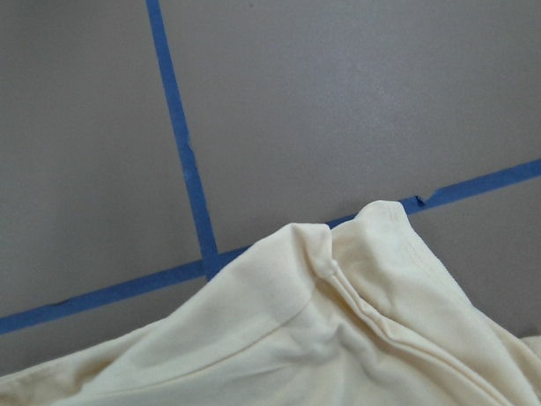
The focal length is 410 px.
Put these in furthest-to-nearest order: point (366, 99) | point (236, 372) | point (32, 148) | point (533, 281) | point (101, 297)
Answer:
point (32, 148) > point (366, 99) > point (101, 297) > point (533, 281) > point (236, 372)

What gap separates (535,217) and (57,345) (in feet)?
0.918

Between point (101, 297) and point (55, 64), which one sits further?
point (55, 64)

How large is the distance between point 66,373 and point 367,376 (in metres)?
0.153

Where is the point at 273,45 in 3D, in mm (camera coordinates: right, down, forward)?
(2, -113, 291)

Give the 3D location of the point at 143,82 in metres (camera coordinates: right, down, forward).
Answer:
(-0.092, -0.088, 0.294)

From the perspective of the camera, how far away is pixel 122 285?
0.796ft

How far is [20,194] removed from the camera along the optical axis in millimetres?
275

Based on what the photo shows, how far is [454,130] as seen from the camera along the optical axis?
250 mm

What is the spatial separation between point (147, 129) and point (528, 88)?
247 mm

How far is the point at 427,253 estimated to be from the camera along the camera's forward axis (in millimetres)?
213

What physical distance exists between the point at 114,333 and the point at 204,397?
0.242ft

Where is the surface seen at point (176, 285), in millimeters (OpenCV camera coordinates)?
(-55, 48, 238)

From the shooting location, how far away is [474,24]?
0.903 ft

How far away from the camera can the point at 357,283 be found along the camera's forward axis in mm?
205

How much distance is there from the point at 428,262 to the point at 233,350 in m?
0.107

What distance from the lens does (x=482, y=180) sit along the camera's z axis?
237 mm

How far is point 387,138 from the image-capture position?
254 millimetres

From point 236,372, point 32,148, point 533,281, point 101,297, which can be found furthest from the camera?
point 32,148

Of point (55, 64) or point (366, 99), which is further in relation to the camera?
point (55, 64)

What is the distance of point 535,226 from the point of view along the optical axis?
224 mm

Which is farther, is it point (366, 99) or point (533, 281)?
point (366, 99)

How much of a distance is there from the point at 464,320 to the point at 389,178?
0.297 feet
